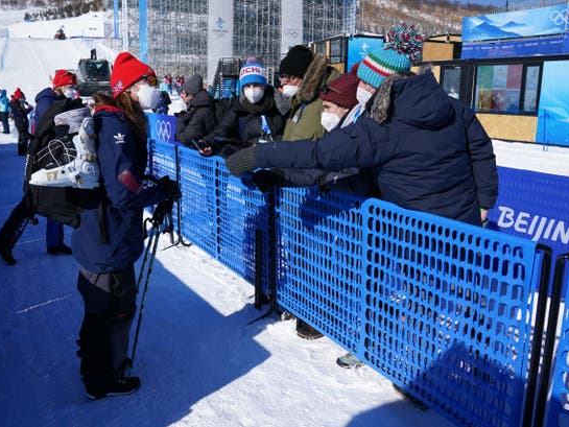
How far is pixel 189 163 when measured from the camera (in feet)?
19.4

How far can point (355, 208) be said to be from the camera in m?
3.18

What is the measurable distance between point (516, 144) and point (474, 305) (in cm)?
1646

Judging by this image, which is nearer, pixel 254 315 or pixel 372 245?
pixel 372 245

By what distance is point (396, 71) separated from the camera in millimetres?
2954

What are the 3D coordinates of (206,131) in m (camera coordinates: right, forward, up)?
(-0.92, 6.35, 0.97)

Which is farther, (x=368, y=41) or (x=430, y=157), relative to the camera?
(x=368, y=41)

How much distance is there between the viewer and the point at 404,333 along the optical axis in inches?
119

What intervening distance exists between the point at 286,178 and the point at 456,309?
1.37 m

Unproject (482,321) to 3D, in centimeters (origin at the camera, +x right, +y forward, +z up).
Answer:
(94, 259, -51)

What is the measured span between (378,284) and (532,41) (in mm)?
25126

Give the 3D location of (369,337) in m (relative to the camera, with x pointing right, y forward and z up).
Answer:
(0.51, 3.29, -0.75)

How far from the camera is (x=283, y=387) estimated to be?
3.37 meters

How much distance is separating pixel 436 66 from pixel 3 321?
1886 cm

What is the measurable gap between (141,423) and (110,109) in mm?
1738

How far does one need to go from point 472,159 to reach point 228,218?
97.9 inches

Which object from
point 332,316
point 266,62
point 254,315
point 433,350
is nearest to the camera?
point 433,350

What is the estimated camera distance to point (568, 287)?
222 centimetres

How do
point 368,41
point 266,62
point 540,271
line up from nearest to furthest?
point 540,271
point 368,41
point 266,62

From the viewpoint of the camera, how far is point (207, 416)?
3083 mm

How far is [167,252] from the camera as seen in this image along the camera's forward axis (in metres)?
6.12

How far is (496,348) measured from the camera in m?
2.55

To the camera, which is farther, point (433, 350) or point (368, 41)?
point (368, 41)
